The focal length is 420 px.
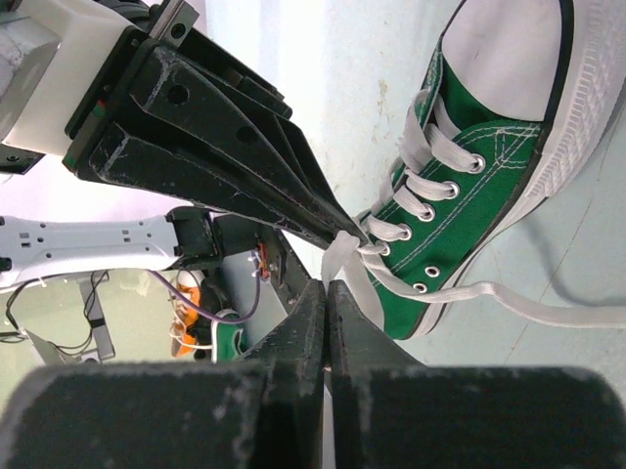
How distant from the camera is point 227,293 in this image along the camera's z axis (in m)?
1.009

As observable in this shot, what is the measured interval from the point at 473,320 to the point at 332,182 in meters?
0.198

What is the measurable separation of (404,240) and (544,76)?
0.099 metres

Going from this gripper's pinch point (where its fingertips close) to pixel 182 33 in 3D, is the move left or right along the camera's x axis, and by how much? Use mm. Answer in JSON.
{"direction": "left", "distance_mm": 54}

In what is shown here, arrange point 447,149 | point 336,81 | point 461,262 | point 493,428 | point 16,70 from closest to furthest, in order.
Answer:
point 493,428
point 16,70
point 447,149
point 461,262
point 336,81

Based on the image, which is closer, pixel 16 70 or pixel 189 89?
pixel 16 70

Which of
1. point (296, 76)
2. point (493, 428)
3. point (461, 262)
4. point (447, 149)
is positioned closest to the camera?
point (493, 428)

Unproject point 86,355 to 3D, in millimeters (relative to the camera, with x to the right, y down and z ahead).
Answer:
(-507, 271, 959)

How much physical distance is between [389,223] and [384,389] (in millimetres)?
189

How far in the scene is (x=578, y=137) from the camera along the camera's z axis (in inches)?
6.25

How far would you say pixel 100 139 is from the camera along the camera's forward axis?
159 mm

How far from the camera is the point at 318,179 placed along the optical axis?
0.737 feet

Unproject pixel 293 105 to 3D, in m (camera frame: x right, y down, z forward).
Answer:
(-0.020, -0.138, 0.451)

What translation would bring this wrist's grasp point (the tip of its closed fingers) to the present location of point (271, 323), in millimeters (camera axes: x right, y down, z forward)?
(-77, 138, 592)

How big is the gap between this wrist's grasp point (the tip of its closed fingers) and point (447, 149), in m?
0.085

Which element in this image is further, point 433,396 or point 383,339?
point 383,339

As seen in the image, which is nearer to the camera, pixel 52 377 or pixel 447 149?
pixel 52 377

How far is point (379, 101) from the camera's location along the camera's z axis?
1.025ft

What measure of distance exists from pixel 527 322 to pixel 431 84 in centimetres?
14.1

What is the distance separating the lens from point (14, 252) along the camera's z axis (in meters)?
0.434

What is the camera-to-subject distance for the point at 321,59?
376 mm

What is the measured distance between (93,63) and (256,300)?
2.028 feet

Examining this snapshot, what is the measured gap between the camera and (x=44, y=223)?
0.468 metres

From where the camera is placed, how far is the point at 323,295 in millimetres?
123

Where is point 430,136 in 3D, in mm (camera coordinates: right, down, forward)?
(55, -46, 193)

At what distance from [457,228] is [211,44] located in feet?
0.463

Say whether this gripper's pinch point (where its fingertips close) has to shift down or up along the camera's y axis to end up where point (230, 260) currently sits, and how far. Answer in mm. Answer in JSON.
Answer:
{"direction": "down", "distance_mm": 38}
